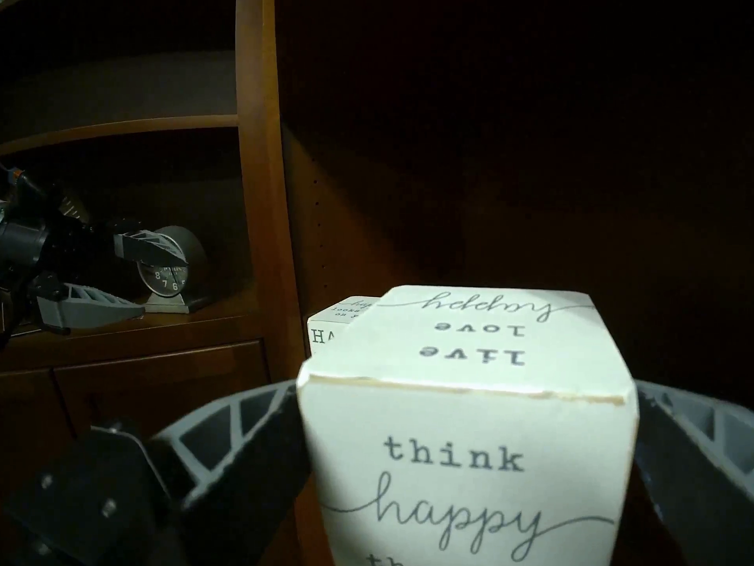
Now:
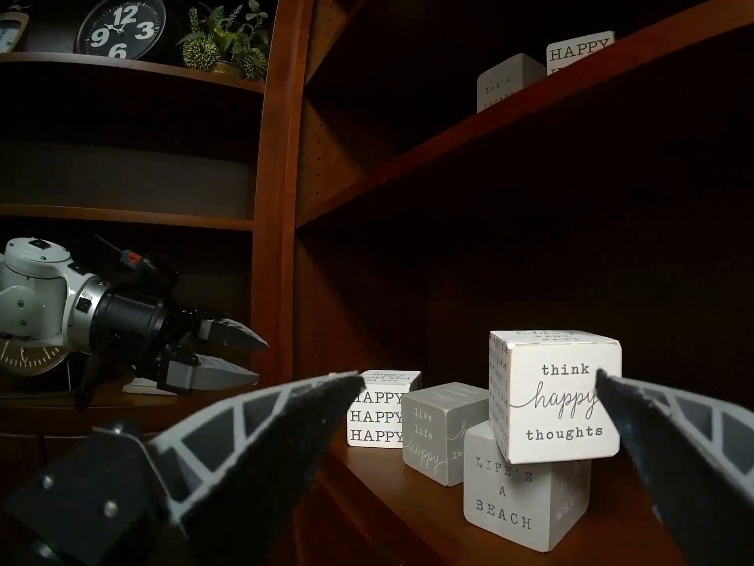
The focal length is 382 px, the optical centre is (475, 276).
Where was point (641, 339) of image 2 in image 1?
[741, 281]
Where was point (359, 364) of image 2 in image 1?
[378, 278]
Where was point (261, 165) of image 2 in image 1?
[239, 45]
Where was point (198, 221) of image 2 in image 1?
[181, 123]
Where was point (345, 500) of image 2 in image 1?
hidden
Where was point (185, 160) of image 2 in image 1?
[192, 56]
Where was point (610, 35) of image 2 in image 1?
out of view
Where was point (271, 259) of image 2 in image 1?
[259, 158]
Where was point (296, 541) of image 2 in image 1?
hidden
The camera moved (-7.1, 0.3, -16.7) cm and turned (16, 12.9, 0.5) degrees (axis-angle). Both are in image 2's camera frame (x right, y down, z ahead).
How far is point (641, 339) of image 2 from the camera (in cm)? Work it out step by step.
Same point in image 1: (741, 281)
Lens distortion: too large to triangulate
Depth by eye ≈ 44.3 cm
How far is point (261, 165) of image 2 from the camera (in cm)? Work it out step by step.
Same point in image 1: (239, 45)
Lens distortion: too large to triangulate
Depth by eye ≈ 63.0 cm
